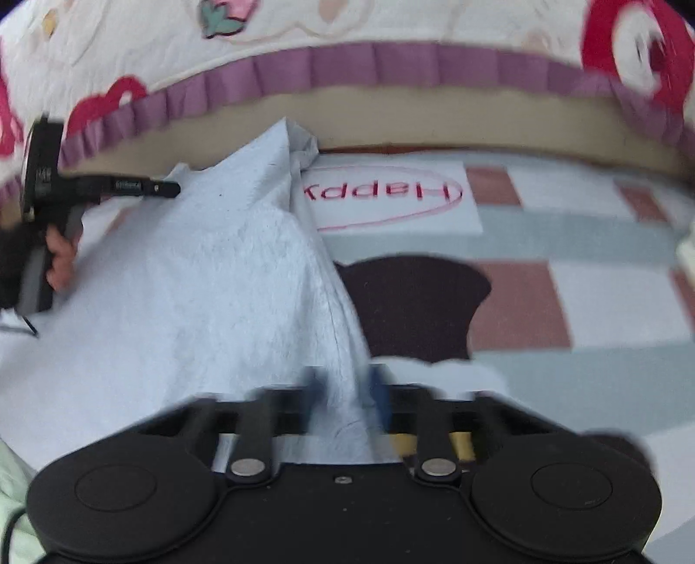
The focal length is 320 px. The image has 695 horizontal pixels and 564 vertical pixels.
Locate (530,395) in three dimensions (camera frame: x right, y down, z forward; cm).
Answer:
(10.0, 5.1, 14.9)

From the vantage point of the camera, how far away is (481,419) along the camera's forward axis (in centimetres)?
7.7

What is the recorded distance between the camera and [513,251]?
21.0 centimetres

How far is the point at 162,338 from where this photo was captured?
19.5 cm

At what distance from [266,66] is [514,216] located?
0.268 m

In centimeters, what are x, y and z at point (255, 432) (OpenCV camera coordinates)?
(-2.0, 3.0, 6.9)

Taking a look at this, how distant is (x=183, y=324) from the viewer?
0.198 metres

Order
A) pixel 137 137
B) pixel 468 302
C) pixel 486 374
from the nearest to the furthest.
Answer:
pixel 486 374
pixel 468 302
pixel 137 137

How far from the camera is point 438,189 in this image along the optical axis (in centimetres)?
26.2

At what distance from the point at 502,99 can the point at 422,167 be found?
0.113 metres

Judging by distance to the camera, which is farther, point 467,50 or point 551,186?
point 551,186

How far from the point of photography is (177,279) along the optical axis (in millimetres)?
224

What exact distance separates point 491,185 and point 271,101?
0.232 m

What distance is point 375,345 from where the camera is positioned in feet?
0.599

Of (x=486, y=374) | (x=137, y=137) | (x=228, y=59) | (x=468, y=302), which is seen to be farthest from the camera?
(x=137, y=137)

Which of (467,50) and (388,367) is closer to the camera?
(388,367)

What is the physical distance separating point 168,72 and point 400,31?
0.806 feet

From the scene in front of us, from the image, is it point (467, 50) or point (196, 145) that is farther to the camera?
point (196, 145)

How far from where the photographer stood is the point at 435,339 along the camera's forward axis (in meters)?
0.180

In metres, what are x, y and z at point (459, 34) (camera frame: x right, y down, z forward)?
(0.101, -0.233, 0.198)

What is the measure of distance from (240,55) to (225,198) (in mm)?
152

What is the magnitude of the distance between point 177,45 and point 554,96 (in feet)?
1.274

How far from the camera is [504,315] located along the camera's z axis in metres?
0.181
